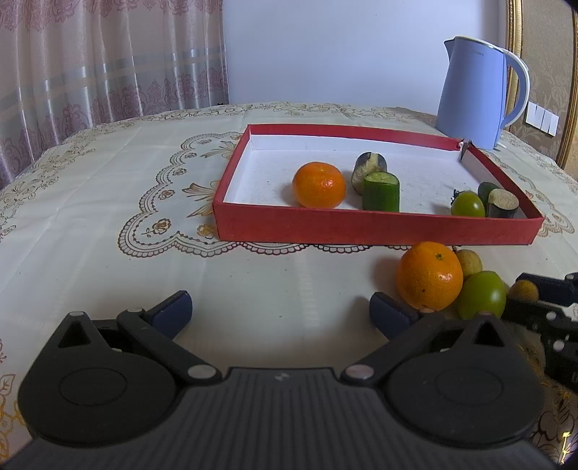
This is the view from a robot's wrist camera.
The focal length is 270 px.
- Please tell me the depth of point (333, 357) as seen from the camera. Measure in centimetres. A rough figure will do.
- That's 13 centimetres.
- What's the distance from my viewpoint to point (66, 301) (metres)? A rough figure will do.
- It's roughly 0.15 metres from the lens.
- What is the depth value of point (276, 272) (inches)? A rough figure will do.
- About 7 inches from the camera.
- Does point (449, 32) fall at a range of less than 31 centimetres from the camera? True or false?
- false
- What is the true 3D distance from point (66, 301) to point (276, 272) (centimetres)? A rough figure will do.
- It's about 16 centimetres.
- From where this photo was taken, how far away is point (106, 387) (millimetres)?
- Its depth is about 46 millimetres.
